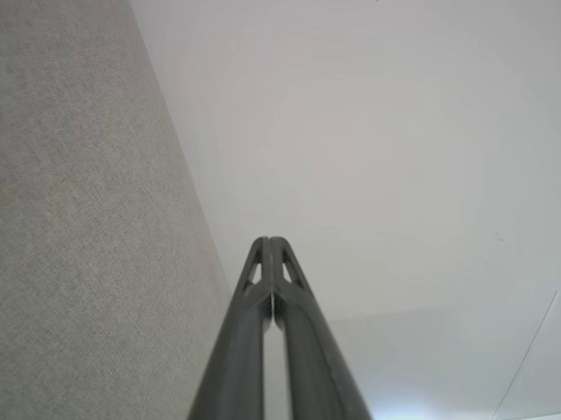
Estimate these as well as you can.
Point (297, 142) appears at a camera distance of 58.6 centimetres.
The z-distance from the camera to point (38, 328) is 16.0 centimetres.
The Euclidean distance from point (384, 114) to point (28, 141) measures 52.8 centimetres.
